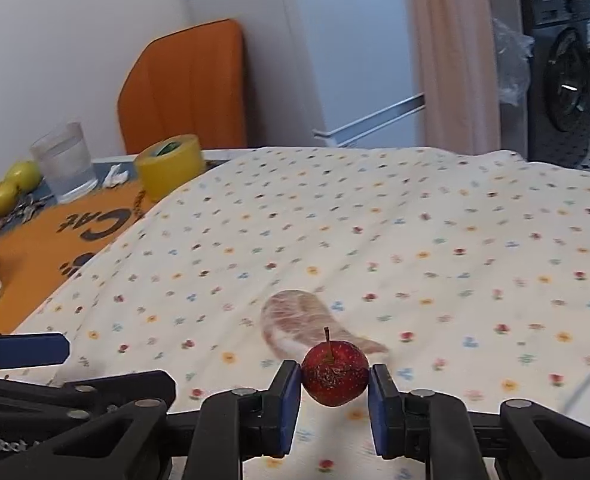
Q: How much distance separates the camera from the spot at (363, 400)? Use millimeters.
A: 211 mm
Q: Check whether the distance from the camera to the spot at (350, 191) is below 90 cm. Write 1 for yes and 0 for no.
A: 1
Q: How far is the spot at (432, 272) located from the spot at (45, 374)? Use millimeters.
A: 283 mm
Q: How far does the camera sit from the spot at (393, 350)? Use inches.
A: 9.1 in
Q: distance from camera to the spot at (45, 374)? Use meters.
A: 0.278 m
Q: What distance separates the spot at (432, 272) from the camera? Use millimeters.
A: 280 mm
